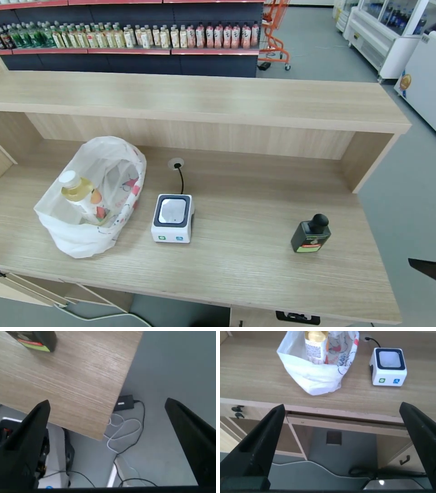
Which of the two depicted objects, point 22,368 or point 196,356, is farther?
point 196,356

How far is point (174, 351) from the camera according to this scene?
3.481ft

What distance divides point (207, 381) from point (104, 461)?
3.058 ft

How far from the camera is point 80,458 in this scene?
1.033 meters

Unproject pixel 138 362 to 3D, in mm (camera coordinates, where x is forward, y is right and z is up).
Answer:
(1034, 210, 339)

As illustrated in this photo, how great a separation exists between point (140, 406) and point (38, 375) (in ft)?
2.738

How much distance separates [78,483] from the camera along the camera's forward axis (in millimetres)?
1040

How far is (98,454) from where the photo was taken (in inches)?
41.24

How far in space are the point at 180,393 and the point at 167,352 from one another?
0.296m

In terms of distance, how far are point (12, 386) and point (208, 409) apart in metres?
1.233

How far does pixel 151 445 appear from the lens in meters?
1.065

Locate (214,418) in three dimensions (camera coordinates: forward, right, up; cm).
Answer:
(112.6, 76.2, -4.4)

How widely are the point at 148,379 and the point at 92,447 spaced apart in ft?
2.025

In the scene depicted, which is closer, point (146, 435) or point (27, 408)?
point (27, 408)

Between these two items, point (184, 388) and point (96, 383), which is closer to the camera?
point (96, 383)

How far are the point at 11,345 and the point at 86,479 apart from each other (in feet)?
3.227

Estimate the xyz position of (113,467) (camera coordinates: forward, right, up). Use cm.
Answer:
(106.2, 3.5, -39.8)

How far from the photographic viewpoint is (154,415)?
3.484ft

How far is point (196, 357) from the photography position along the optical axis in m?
1.088

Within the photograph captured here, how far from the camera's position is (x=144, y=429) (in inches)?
41.46

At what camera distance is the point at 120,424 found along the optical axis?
3.400 feet
